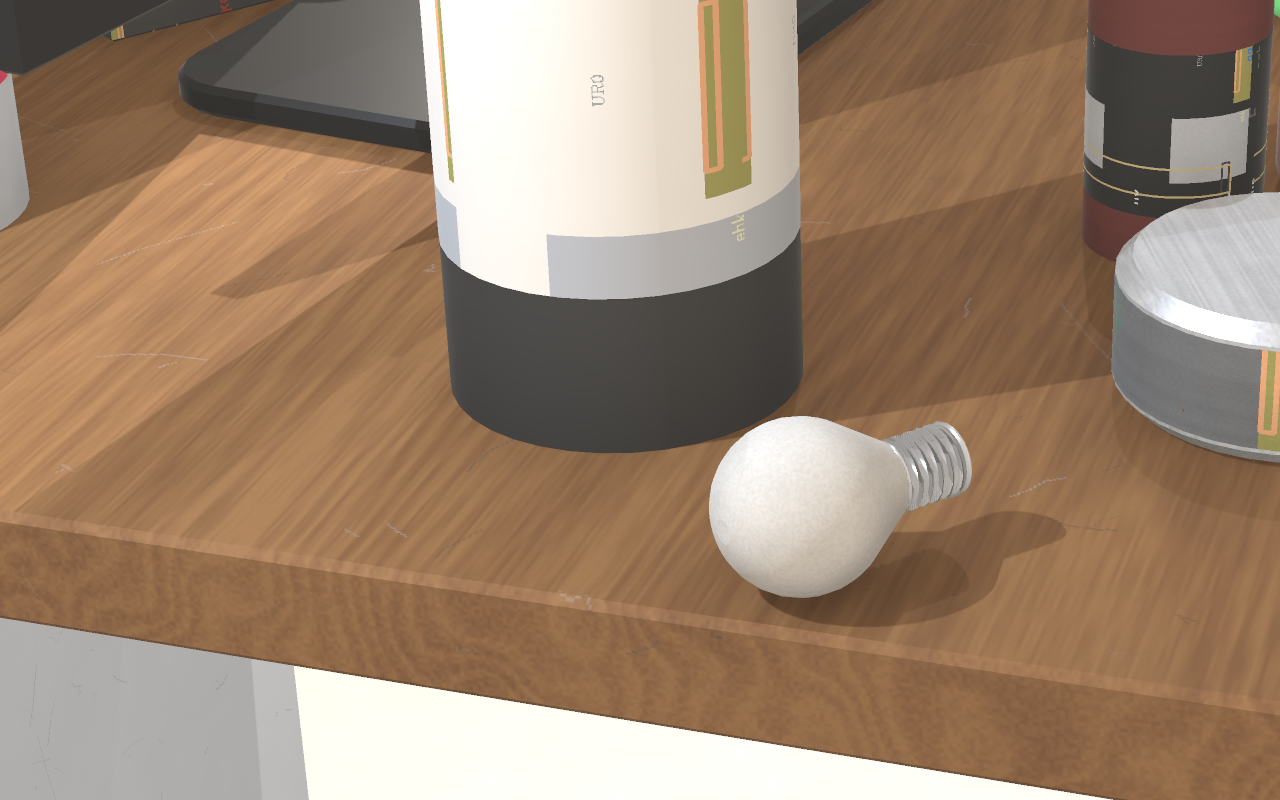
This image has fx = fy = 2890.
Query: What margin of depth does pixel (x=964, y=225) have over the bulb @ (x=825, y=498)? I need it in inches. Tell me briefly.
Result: I'd say 7.7 in.
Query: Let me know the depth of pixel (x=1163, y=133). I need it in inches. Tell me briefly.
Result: 29.3 in, roughly.
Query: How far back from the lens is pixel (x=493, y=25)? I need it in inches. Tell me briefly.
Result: 25.3 in from the camera.
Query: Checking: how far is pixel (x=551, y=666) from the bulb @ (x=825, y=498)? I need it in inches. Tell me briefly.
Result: They're about 3.1 in apart.
